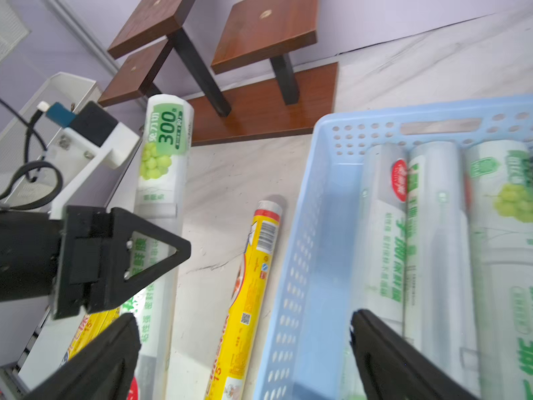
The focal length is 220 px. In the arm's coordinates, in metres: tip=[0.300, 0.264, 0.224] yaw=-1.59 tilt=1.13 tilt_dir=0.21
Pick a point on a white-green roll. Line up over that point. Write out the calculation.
White-green roll: pixel (438, 292)
Spot straight below the gripper: (326, 349)
Gap right in the image ≈ 0.111 m
Gap up in the image ≈ 0.036 m
Image right, in the arm's axes = (cos(yaw), sin(yaw)) = (cos(-1.59), sin(-1.59)) = (-0.019, -1.000)
Image up, in the arm's axes = (-sin(yaw), cos(yaw)) = (1.000, -0.019)
Move = gap right * image right + gap up * image up = 0.111 * (-0.019, -1.000) + 0.036 * (1.000, -0.019) = (0.034, -0.112) m
New position = tip + move = (0.300, 0.264) + (0.034, -0.112) = (0.334, 0.152) m
Distance to move = sqrt(0.034^2 + (-0.112)^2) = 0.117 m
Lined up already (within 0.02 m)? 0.117 >= 0.02, so no
